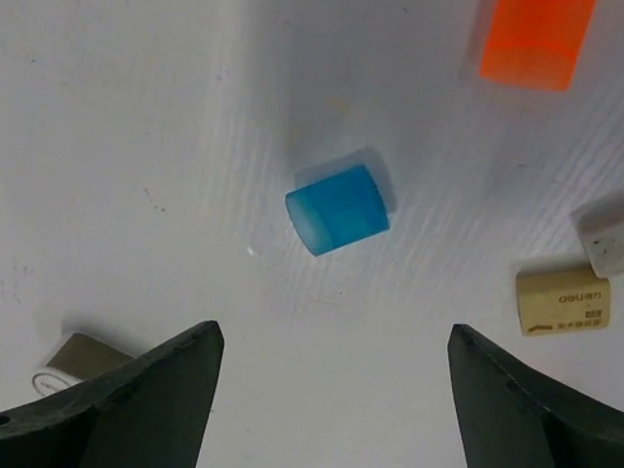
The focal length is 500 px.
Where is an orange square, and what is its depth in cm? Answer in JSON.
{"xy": [543, 13], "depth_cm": 13.8}
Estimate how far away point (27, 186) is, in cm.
20.3
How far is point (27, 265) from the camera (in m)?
0.226
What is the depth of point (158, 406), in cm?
10.7
